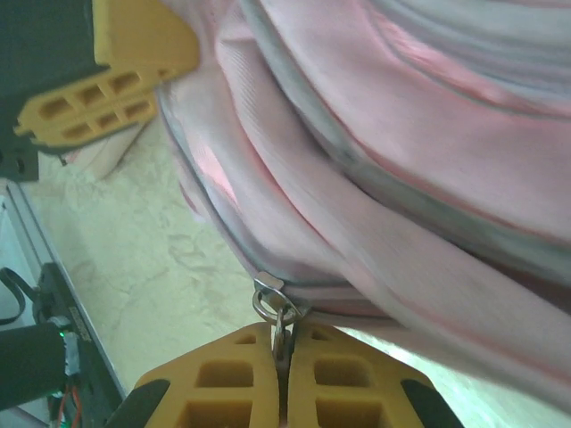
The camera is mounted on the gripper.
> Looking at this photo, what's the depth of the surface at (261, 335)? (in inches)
3.3
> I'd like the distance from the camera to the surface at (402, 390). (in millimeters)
60
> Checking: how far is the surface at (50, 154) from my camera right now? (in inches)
5.4
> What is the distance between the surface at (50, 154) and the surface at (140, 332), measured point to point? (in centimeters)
16.7
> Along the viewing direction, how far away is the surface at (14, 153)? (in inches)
5.4
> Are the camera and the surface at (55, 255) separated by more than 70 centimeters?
No
